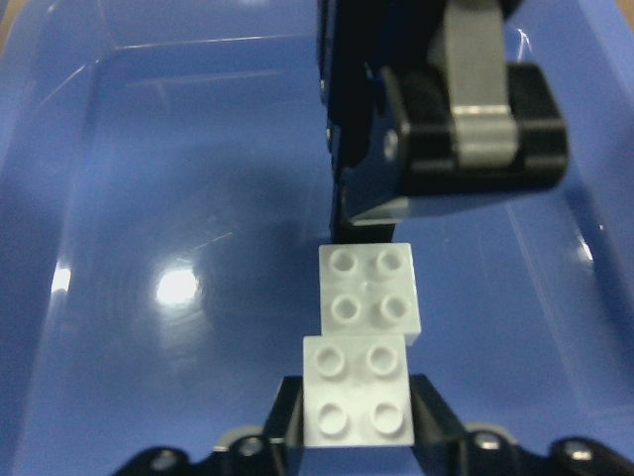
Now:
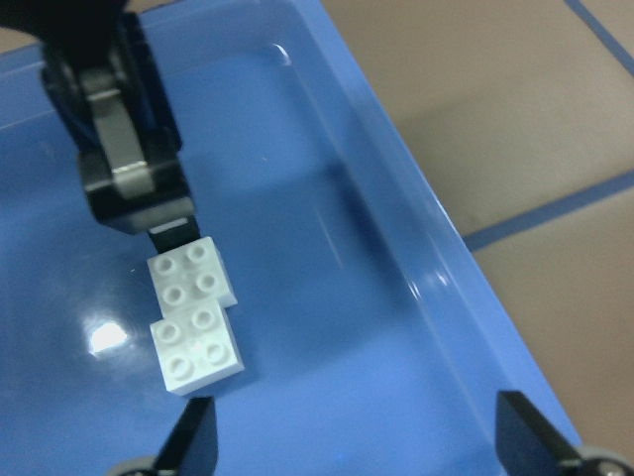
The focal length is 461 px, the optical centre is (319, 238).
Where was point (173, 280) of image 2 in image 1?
[349, 287]
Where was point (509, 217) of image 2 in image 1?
out of view
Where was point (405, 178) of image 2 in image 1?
out of view
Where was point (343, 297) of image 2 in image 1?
[566, 383]
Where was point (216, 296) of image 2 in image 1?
[403, 330]
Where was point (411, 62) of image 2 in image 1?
out of view
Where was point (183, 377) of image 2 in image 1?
[333, 436]
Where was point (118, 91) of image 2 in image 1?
moved
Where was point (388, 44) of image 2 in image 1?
out of view
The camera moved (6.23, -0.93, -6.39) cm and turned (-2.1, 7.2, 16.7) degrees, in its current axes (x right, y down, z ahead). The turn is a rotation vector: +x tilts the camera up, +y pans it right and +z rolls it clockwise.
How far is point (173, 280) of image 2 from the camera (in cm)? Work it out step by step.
Match in image 1: (349, 287)
Lens distortion: small
With the camera's turn undone = (349, 287) rotated by (2.1, -7.2, -16.7) degrees = (302, 268)
Parallax in x = 302 - 173 = 129 px
Pixels from centre = 302 - 319 = -17 px
Depth = (focal length × move right - pixels from centre × move ahead) / parallax = (461 × 6.23 - (-17) × (-6.39)) / 129 = (2872.03 - 108.63) / 129 = 2763.4 / 129 = 21.4 cm
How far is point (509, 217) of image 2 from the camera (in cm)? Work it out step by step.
Match in image 1: out of view, so can't triangulate
Depth by eye ≈ 24.9 cm
